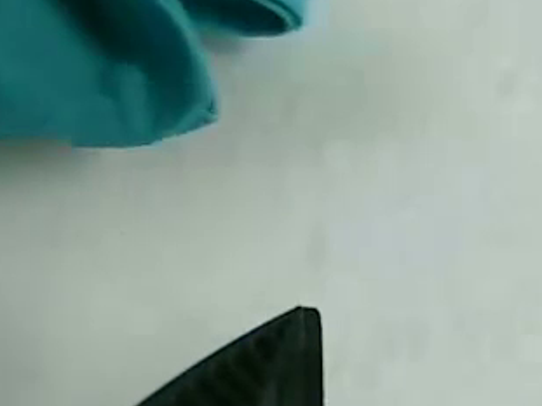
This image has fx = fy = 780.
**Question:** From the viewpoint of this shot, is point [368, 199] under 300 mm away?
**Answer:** Yes

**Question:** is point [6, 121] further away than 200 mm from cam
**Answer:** No

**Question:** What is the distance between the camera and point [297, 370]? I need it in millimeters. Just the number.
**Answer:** 122

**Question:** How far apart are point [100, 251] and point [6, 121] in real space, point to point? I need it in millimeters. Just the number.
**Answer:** 41

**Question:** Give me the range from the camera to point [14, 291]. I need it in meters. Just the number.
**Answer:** 0.197

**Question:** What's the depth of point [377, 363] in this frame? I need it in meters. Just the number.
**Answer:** 0.197

